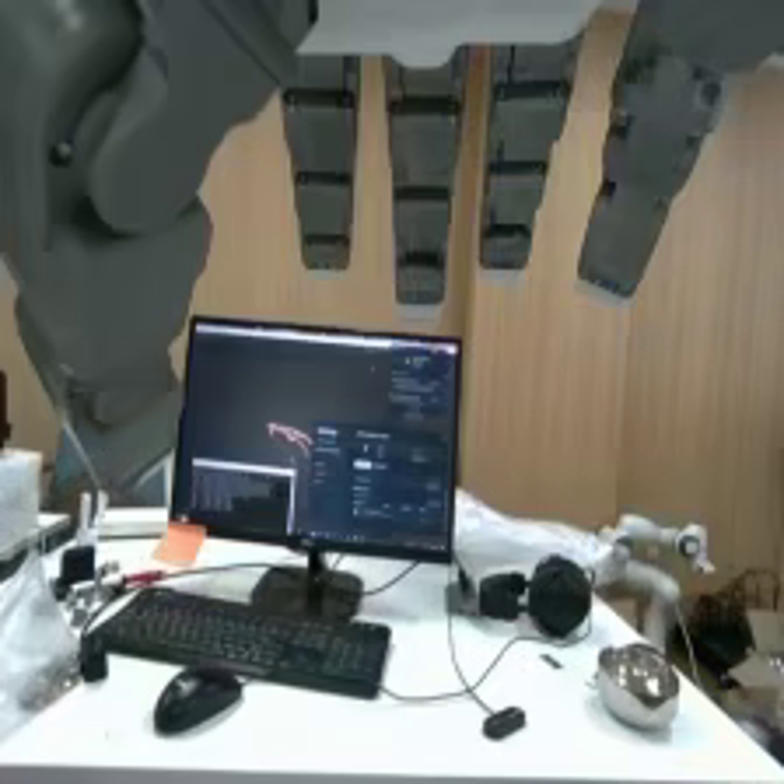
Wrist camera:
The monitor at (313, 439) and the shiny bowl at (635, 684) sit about 608 mm from each other.
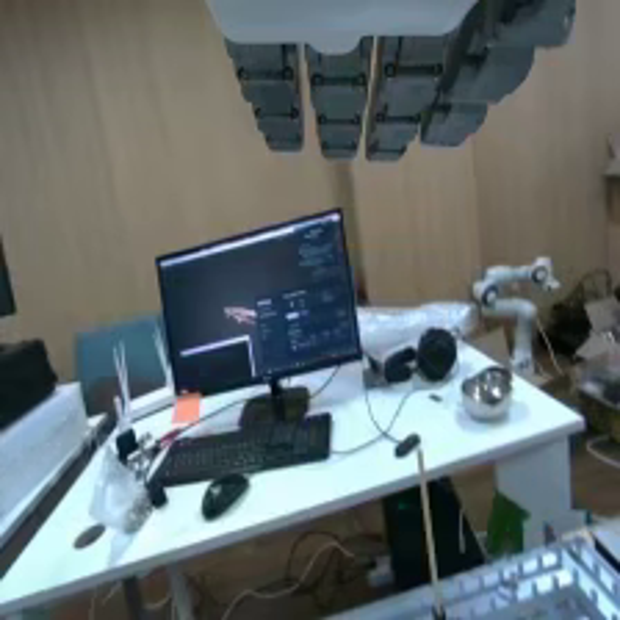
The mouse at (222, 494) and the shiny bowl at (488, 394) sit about 609 mm from each other.
